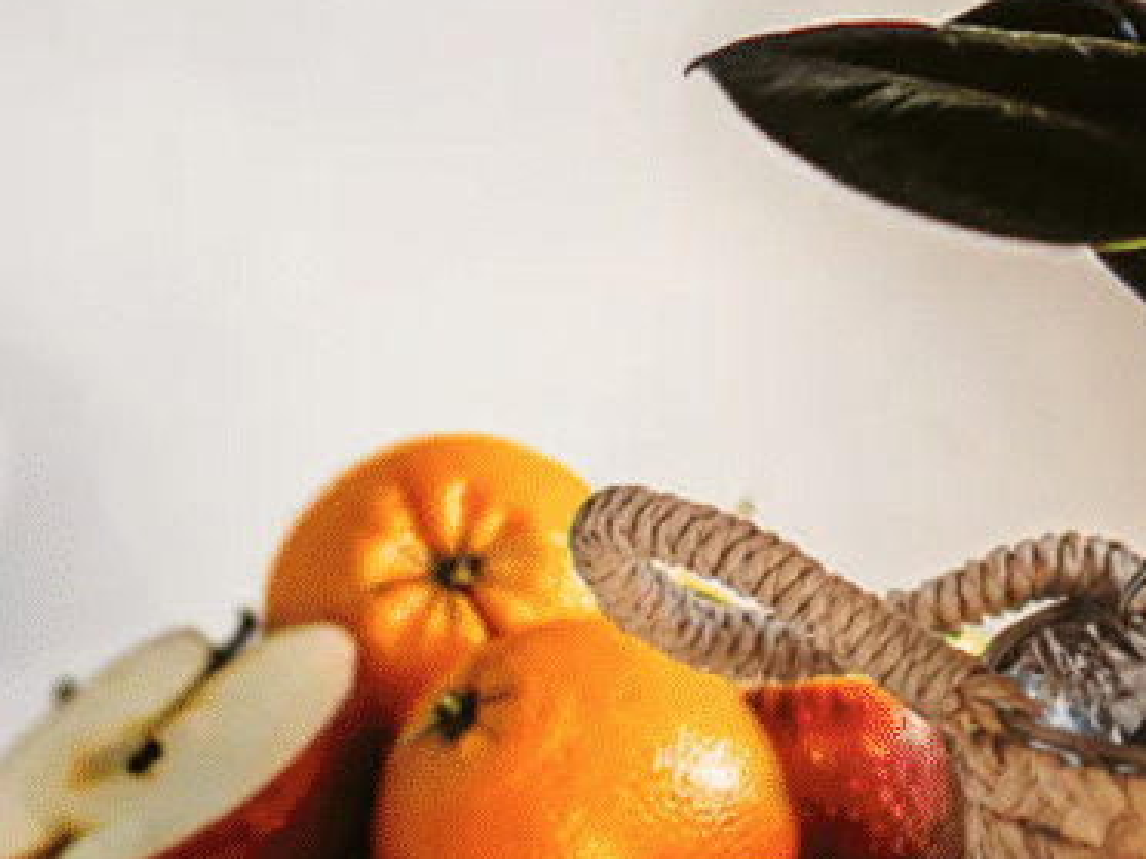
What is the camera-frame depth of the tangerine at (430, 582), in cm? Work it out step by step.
Edges: (269, 629), (557, 460)
Real span parallel to the image plane: about 6.2 cm
Span in pixels = sqrt((557 - 269)^2 + (629 - 460)^2) = 334 px
Focal length: about 8690 px
Distance from the camera = focal length * real span / span in pixels = 8690 * 6.2 / 334 = 161.3 cm
